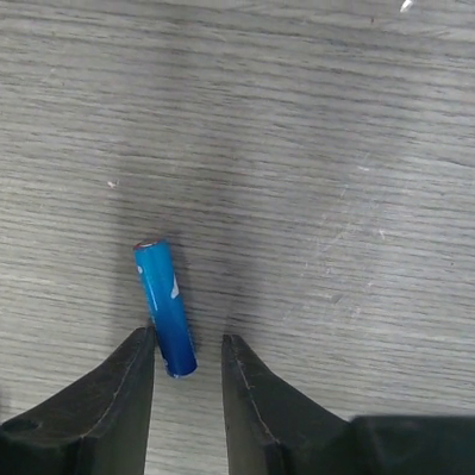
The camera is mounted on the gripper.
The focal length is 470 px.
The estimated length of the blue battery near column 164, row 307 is 4 cm.
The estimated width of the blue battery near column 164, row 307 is 1 cm.
